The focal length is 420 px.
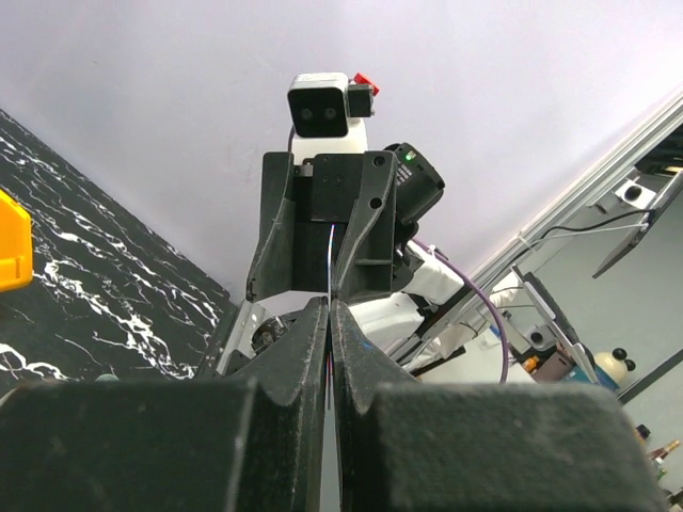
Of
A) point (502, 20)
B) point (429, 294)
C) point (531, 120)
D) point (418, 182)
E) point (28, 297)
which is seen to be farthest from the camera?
point (531, 120)

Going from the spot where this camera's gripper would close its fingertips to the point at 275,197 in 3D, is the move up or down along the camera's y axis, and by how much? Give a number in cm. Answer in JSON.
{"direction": "up", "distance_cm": 6.0}

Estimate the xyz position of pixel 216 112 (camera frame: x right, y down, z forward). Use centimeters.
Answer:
(-19.6, -24.5, 69.2)

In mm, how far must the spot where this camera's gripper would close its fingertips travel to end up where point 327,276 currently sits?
150

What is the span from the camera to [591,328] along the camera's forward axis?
9.423ft

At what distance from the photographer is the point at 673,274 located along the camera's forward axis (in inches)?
108.31

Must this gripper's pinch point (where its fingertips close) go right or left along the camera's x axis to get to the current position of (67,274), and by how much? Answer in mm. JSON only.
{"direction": "left", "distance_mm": 313}

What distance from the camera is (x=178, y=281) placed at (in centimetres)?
67.1

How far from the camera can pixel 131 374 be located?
450mm

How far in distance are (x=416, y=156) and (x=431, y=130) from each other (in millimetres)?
371

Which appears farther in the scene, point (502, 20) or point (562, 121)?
point (562, 121)

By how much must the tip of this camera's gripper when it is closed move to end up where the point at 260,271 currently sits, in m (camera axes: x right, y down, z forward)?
(-0.040, -0.011, 0.092)

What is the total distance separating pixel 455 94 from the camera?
0.685 metres

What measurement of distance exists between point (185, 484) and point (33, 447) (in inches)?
0.45

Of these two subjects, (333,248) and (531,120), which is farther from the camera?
(531,120)

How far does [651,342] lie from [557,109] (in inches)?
104.03

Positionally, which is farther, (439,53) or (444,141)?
(444,141)

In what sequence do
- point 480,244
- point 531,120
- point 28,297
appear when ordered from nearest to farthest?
point 28,297 → point 531,120 → point 480,244

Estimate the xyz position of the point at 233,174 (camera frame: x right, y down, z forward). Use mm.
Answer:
(-174, -148, 725)

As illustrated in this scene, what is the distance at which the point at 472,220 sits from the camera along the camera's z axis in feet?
2.478

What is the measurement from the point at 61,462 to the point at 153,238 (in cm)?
74.1

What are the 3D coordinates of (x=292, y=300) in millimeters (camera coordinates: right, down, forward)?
(-81, 81, 835)

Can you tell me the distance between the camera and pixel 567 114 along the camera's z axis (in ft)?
2.296

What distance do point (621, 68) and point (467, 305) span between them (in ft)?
1.545

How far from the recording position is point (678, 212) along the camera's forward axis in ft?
9.719

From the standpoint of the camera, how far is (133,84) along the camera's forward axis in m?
0.673

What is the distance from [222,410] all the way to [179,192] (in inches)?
29.62
